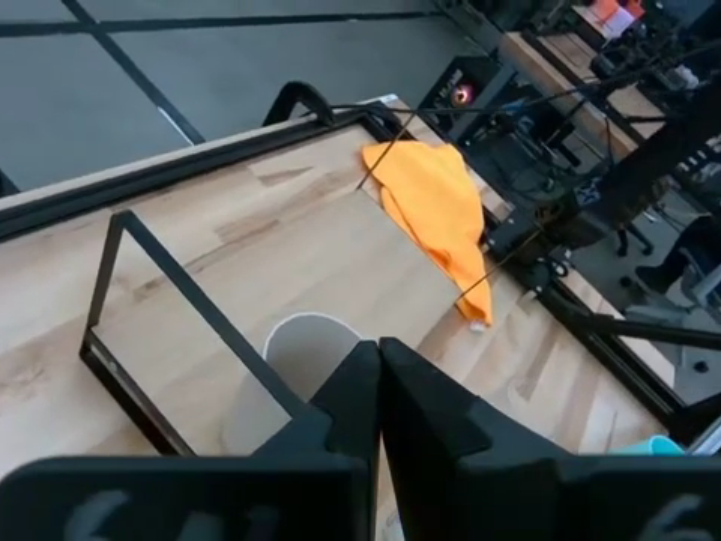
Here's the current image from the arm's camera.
Measured from the camera, the point at <694, 293> sits behind the point at <24, 227> by 2462 millimeters.
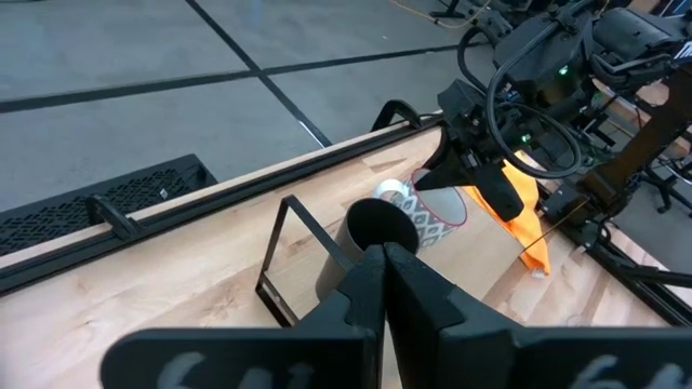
Measured from the camera, the point at <514, 176> sits behind the point at <621, 320> by 161 millimeters.
